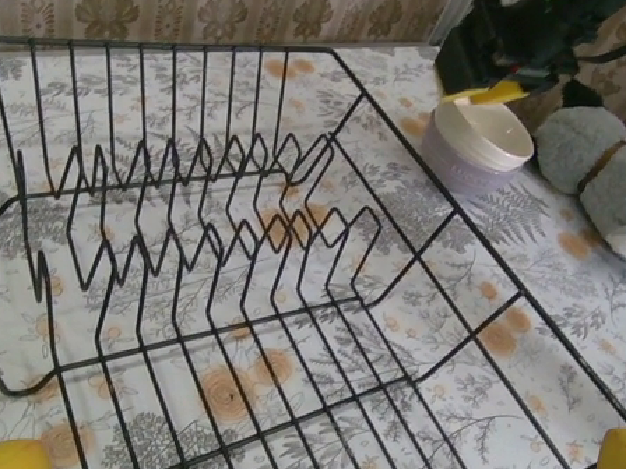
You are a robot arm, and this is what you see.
Operator: am i right that point (169, 28) is further from camera than point (432, 73)
Robot: no
Operator: Give me the range from the camera to point (552, 97). Answer in millimeters. Reply in plain English.
Robot: Relative to the camera, point (552, 97) sits at a depth of 825 millimeters.
Operator: depth of point (268, 394)
Answer in millimeters. Reply in plain English.
Robot: In camera coordinates, point (268, 394) has a depth of 381 millimeters.
Operator: how far away is point (185, 184) from the camera in this shot
Answer in millimeters. Reply in plain English.
Robot: From the lens, point (185, 184) is about 489 millimeters away.
Operator: Depth estimate for point (85, 98), please. Answer in millimeters. Reply in plain English.
Robot: The distance between the lens and point (85, 98) is 523 millimeters.
Operator: depth of point (343, 187)
Answer in millimeters. Reply in plain English.
Robot: In this image, the depth of point (343, 187) is roughly 567 millimeters.
